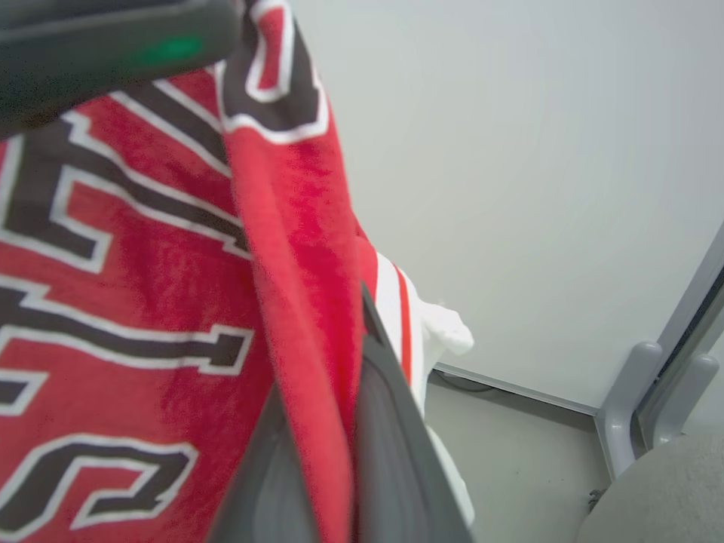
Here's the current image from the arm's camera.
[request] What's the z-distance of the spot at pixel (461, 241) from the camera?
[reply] Somewhere near 62.2 centimeters.
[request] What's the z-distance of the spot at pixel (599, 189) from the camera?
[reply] Somewhere near 52.0 centimeters.
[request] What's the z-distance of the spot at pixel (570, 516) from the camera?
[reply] Somewhere near 58.1 centimeters.
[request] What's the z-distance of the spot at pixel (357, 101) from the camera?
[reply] Somewhere near 57.7 centimeters.
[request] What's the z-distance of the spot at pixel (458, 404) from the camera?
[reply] Somewhere near 76.2 centimeters.
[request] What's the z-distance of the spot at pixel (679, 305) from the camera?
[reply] Somewhere near 55.4 centimeters.
